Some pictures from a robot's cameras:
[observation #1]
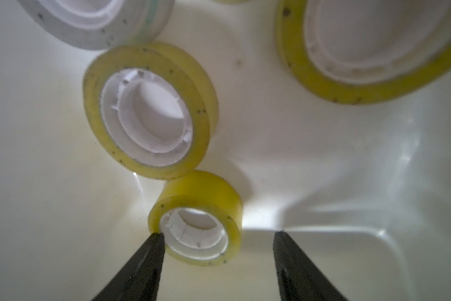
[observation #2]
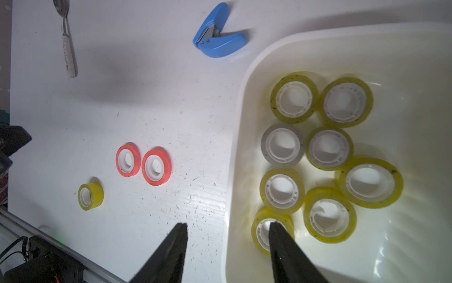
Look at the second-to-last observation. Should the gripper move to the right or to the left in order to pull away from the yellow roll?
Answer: right
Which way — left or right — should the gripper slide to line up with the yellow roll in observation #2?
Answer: right
